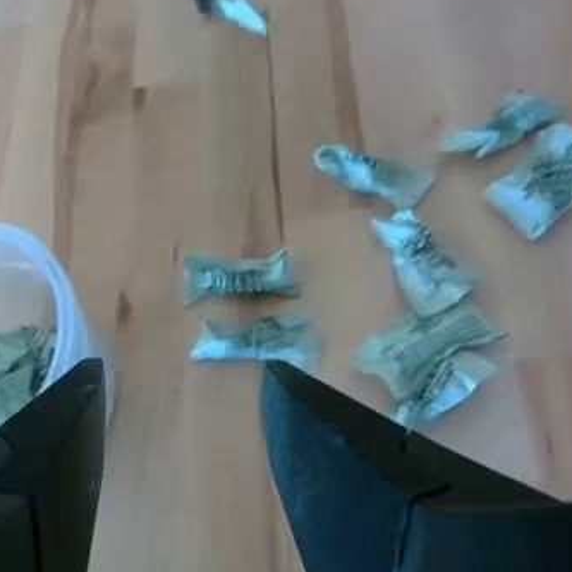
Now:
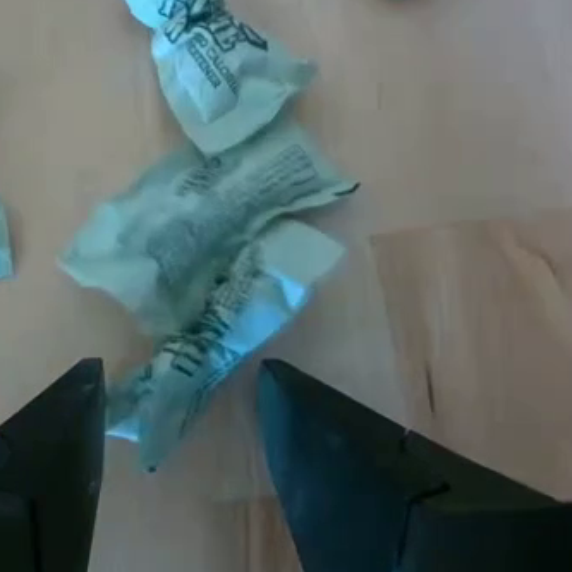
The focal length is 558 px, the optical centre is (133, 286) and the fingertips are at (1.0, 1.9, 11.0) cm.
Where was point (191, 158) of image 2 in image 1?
[415, 317]
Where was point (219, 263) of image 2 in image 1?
[430, 367]
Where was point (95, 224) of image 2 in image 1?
[367, 344]
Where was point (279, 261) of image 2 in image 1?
[462, 369]
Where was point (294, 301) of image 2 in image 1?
[470, 389]
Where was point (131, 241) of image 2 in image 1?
[387, 354]
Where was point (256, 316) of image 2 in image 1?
[450, 394]
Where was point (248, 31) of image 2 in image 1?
[445, 258]
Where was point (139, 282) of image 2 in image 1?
[392, 373]
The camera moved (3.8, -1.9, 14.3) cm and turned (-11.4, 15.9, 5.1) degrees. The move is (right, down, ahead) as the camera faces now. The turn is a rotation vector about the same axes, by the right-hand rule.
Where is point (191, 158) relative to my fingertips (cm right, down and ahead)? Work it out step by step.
Same point in image 1: (415, 317)
Lens distortion: too large to triangulate
Estimated depth ≈ 11.6 cm
Right of the camera = (x - centre x) * depth / focal length = (191 - 133) * 11.6 / 558 = 1.2 cm
Down from the camera = (y - centre y) * depth / focal length = (158 - 286) * 11.6 / 558 = -2.7 cm
From the fingertips = (right, down, depth) - fingertips = (1.2, -2.7, 11.6) - (1.0, 1.9, 11.0) = (0.2, -4.6, 0.6) cm
Would closing now pinch that exact spot? no
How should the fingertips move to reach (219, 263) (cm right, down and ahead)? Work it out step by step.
Same point in image 1: (430, 367)
Lens distortion: small, but the shift is too small to rely on once the turn is undone
Estimated depth ≈ 10.5 cm
Right of the camera = (x - centre x) * depth / focal length = (219 - 133) * 10.5 / 558 = 1.6 cm
Down from the camera = (y - centre y) * depth / focal length = (263 - 286) * 10.5 / 558 = -0.4 cm
From the fingertips = (right, down, depth) - fingertips = (1.6, -0.4, 10.5) - (1.0, 1.9, 11.0) = (0.6, -2.3, -0.5) cm
Would closing now pinch that exact spot? no
